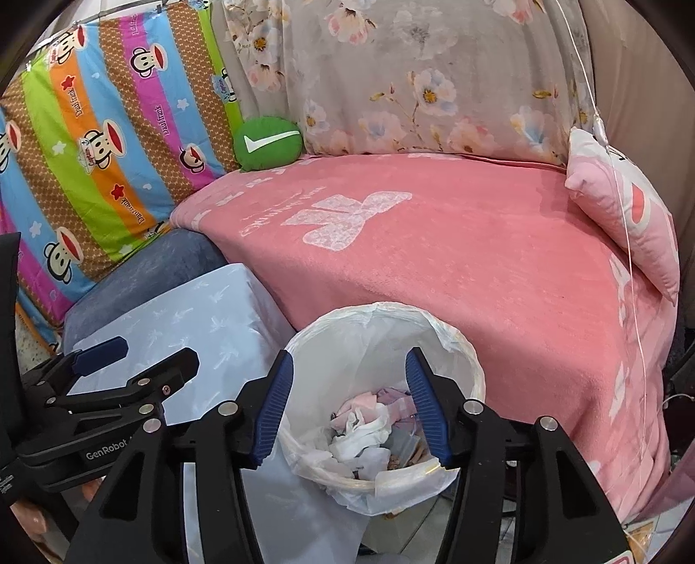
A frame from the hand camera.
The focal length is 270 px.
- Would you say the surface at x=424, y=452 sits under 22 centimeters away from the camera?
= no
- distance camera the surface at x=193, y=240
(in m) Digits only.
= 0.821
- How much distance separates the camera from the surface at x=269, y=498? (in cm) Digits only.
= 20.5
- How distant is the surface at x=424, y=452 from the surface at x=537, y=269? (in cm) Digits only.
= 33.9
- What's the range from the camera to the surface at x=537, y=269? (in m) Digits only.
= 0.329
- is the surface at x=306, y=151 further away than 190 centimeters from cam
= no
